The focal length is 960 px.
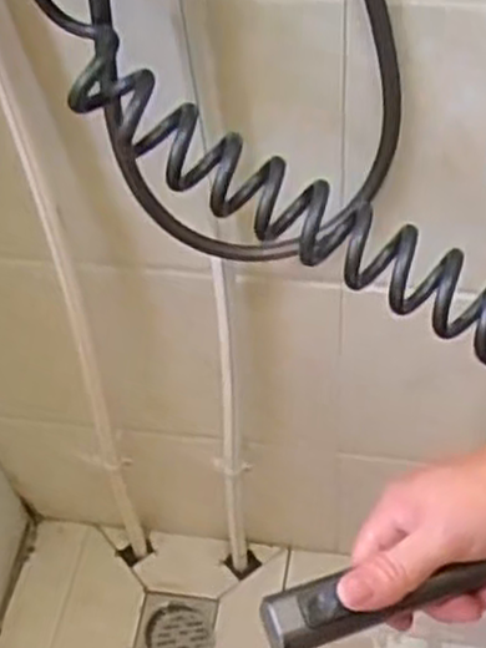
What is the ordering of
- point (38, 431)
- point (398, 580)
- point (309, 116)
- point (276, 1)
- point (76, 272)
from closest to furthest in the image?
point (398, 580) < point (276, 1) < point (309, 116) < point (76, 272) < point (38, 431)

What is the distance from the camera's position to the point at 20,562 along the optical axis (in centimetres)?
136.8

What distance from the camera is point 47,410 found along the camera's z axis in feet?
4.015

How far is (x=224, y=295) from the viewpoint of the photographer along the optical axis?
96.0cm

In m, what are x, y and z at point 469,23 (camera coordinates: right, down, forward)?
(0.157, -0.207, 0.679)

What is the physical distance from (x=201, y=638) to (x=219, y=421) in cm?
36.5

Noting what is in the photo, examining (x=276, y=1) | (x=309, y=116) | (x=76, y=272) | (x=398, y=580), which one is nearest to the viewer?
(x=398, y=580)

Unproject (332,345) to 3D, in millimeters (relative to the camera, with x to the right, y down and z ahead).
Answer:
(93, 24, 1004)

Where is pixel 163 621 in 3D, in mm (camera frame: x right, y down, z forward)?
(-110, 413, 1313)

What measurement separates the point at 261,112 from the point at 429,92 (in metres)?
0.133

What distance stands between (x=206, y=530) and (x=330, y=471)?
28.3cm

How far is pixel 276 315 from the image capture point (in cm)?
97.3

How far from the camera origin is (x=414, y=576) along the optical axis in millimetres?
431

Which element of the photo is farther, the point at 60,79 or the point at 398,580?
the point at 60,79

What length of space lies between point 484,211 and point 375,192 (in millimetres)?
94

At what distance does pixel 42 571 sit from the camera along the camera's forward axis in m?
1.365

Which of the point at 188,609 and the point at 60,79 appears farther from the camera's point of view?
the point at 188,609

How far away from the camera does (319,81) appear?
74.6cm

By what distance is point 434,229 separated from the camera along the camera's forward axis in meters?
0.848

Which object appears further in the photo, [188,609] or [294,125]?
[188,609]

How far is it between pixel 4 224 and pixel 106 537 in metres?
0.615

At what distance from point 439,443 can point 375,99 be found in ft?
1.617

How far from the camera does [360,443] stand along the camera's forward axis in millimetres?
1125
